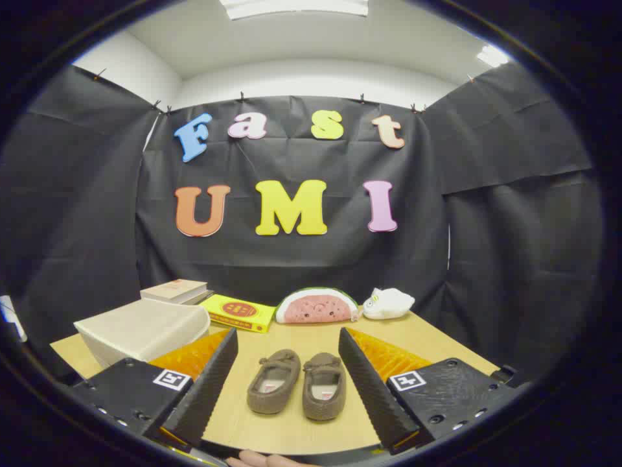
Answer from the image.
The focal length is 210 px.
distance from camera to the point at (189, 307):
39.5 cm
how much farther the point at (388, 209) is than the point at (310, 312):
38.8 cm
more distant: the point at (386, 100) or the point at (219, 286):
the point at (386, 100)
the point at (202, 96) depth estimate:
118.5 cm
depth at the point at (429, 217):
105.5 cm
